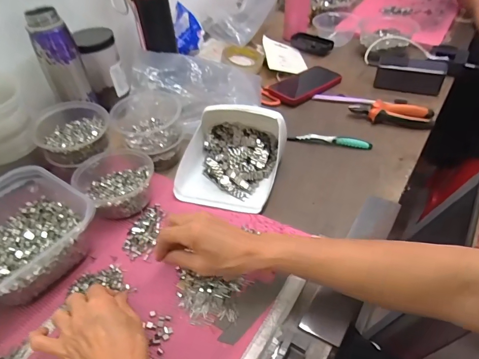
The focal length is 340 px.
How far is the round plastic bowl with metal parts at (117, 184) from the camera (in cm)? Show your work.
Edges: (70, 182), (151, 182)
Real size parallel to the image plane ≈ 12.5 cm
Apparent size = 151 - 70 = 81 px
Depth = focal length × real size / apparent size = 340 × 12.5 / 81 = 52.5 cm
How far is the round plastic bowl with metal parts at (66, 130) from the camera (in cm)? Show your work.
Edges: (33, 134), (107, 134)
Real size parallel to the image plane ≈ 12.0 cm
Apparent size = 107 - 33 = 74 px
Depth = focal length × real size / apparent size = 340 × 12.0 / 74 = 55.1 cm
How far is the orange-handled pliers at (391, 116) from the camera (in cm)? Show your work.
Edges: (348, 108), (433, 119)
Real size parallel to the image plane ≈ 16.4 cm
Apparent size = √((433 - 348)² + (119 - 108)²) = 86 px
Depth = focal length × real size / apparent size = 340 × 16.4 / 86 = 64.8 cm
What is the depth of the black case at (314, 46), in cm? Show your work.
Edges: (290, 39), (332, 50)
Real size parallel to the image plane ≈ 11.2 cm
Apparent size = √((332 - 290)² + (50 - 39)²) = 43 px
Depth = focal length × real size / apparent size = 340 × 11.2 / 43 = 88.6 cm
